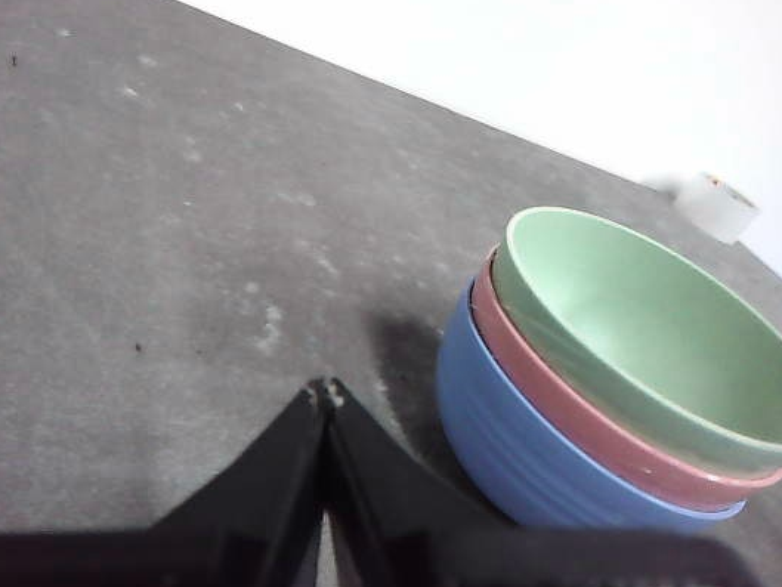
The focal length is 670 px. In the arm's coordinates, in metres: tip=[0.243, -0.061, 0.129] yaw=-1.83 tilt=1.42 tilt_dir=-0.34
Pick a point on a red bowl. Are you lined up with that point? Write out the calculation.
Red bowl: pixel (663, 475)
Spot straight below the gripper: below the image
Gap right in the image ≈ 0.150 m
Gap up in the image ≈ 0.069 m
Image right, in the arm's axes = (cos(yaw), sin(yaw)) = (cos(-1.83), sin(-1.83)) = (-0.256, -0.967)
Image up, in the arm's axes = (-sin(yaw), cos(yaw)) = (0.967, -0.256)
Move = gap right · image right + gap up · image up = 0.150 · (-0.256, -0.967) + 0.069 · (0.967, -0.256) = (0.028, -0.163) m
New position = tip + move = (0.243, -0.061) + (0.028, -0.163) = (0.271, -0.224) m
Length of the move = √(0.028² + (-0.163)²) = 0.165 m
Lined up (within 0.02 m)? 0.165 ≥ 0.02, so no
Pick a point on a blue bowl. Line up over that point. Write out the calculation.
Blue bowl: pixel (538, 478)
Spot straight below the gripper: below the image
Gap right in the image ≈ 0.125 m
Gap up in the image ≈ 0.085 m
Image right, in the arm's axes = (cos(yaw), sin(yaw)) = (cos(-1.83), sin(-1.83)) = (-0.256, -0.967)
Image up, in the arm's axes = (-sin(yaw), cos(yaw)) = (0.967, -0.256)
Move = gap right · image right + gap up · image up = 0.125 · (-0.256, -0.967) + 0.085 · (0.967, -0.256) = (0.050, -0.143) m
New position = tip + move = (0.243, -0.061) + (0.050, -0.143) = (0.293, -0.204) m
Length of the move = √(0.050² + (-0.143)²) = 0.151 m
Lined up before moving (within 0.02 m)? 0.151 ≥ 0.02, so no
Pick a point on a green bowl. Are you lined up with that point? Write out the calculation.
Green bowl: pixel (643, 331)
Spot straight below the gripper: below the image
Gap right in the image ≈ 0.211 m
Gap up in the image ≈ 0.197 m
Image right, in the arm's axes = (cos(yaw), sin(yaw)) = (cos(-1.83), sin(-1.83)) = (-0.256, -0.967)
Image up, in the arm's axes = (-sin(yaw), cos(yaw)) = (0.967, -0.256)
Move = gap right · image right + gap up · image up = 0.211 · (-0.256, -0.967) + 0.197 · (0.967, -0.256) = (0.136, -0.254) m
New position = tip + move = (0.243, -0.061) + (0.136, -0.254) = (0.379, -0.315) m
Length of the move = √(0.136² + (-0.254)²) = 0.288 m
Lined up (within 0.02 m)? 0.288 ≥ 0.02, so no
